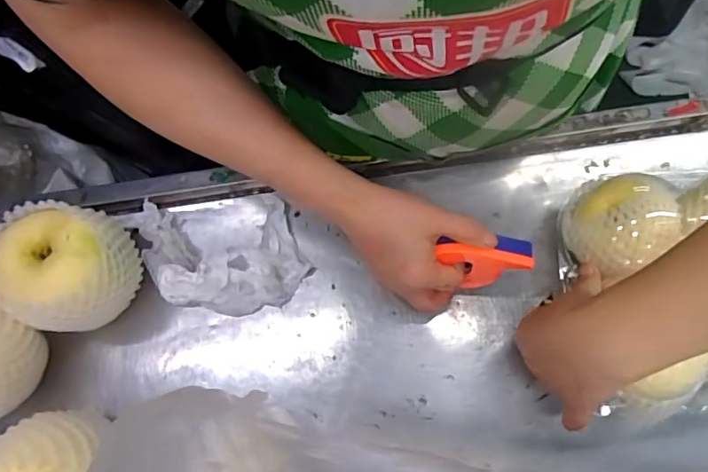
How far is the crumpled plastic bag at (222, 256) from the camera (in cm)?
46.2
